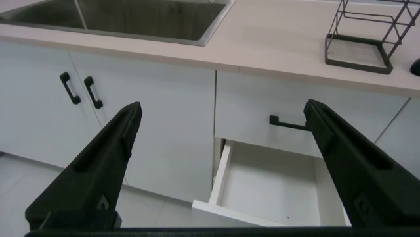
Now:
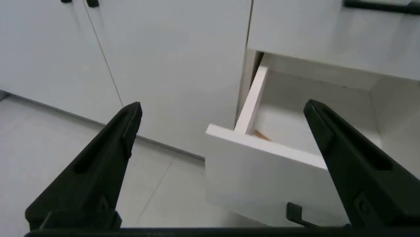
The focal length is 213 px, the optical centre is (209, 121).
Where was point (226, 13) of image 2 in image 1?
[199, 118]
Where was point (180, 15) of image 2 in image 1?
[166, 116]
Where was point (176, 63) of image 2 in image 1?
[164, 142]
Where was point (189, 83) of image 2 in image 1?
[175, 155]
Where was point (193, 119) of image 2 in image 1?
[179, 177]
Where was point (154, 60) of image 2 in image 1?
[146, 140]
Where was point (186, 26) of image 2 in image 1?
[170, 122]
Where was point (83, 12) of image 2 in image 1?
[90, 110]
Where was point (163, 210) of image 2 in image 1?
out of view
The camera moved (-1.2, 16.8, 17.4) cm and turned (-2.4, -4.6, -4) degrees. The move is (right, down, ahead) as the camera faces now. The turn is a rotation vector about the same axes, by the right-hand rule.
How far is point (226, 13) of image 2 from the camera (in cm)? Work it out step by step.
Same point in image 1: (199, 118)
Lens distortion: small
Without the rotation = (199, 118) rotated by (2.4, 4.6, 4) degrees = (217, 109)
Disparity in y = 109 − 13 = 96 px
Pixels from centre = 109 − 121 = -12 px
Depth = (focal length × move down − pixels from centre × move ahead) ÷ disparity = (213 × 16.8 − (-12) × 17.4) ÷ 96 = (3578.4 − (-208.8)) ÷ 96 = 3787.2 ÷ 96 = 39.4 cm
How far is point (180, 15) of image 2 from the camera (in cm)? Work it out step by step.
Same point in image 1: (166, 116)
Lens distortion: small
Without the rotation = (166, 116) rotated by (2.4, 4.6, 4) degrees = (184, 105)
Disparity in y = 105 − 15 = 90 px
Pixels from centre = 105 − 121 = -16 px
Depth = (focal length × move down − pixels from centre × move ahead) ÷ disparity = (213 × 16.8 − (-16) × 17.4) ÷ 90 = (3578.4 − (-278.4)) ÷ 90 = 3856.8 ÷ 90 = 42.9 cm
